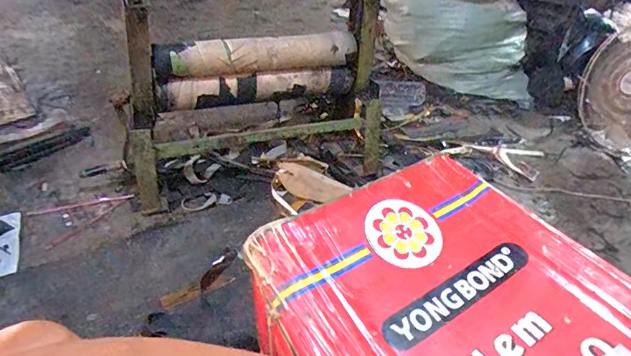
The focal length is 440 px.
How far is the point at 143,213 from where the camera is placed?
1.011 meters

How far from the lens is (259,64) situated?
1.017 m

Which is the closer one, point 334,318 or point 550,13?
point 334,318

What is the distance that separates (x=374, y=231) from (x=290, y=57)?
2.513 feet

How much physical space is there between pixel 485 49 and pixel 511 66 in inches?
4.81

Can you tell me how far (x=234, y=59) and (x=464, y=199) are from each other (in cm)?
71.6

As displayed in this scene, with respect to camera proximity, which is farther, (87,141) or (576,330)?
(87,141)

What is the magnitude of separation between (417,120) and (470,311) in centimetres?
123.9

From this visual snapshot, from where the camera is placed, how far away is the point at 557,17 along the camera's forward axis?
166.4 centimetres

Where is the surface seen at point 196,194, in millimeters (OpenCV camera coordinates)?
(-295, 40, 1074)

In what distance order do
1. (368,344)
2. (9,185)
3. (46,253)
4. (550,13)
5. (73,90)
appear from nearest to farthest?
(368,344) → (46,253) → (9,185) → (73,90) → (550,13)

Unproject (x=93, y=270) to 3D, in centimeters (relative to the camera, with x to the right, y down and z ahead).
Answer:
(-46.3, 19.4, 90.9)

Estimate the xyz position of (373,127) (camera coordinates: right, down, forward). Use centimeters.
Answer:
(17.1, -14.8, 127.2)

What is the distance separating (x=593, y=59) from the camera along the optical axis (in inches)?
61.26

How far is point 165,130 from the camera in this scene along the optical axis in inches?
48.54

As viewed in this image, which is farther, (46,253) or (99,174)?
(99,174)

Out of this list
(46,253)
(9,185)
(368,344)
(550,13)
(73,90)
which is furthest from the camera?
(550,13)

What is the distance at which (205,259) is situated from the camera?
92.9cm

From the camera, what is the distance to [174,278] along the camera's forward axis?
3.017 feet

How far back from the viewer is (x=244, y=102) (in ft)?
3.675

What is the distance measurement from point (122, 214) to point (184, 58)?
39.1 centimetres

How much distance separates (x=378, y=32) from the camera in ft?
6.746

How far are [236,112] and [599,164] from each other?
1.121 m
